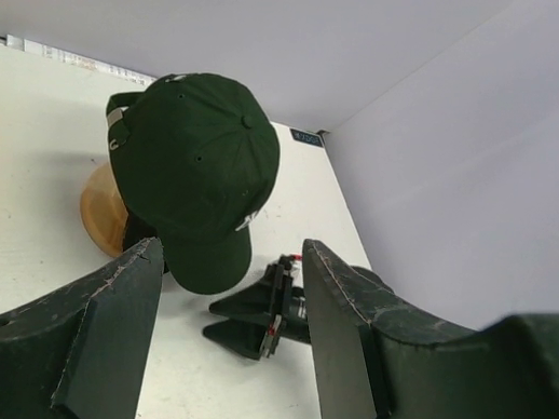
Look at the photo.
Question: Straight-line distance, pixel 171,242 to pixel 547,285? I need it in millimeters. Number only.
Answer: 664

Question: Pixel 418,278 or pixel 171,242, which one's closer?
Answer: pixel 171,242

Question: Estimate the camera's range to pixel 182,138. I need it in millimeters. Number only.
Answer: 394

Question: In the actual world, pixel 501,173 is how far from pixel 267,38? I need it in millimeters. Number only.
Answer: 500

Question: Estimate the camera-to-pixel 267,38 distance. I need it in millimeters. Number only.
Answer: 731

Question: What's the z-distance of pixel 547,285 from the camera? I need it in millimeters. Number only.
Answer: 763

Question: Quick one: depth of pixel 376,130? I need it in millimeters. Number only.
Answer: 1010

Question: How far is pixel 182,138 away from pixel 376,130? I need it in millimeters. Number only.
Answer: 703

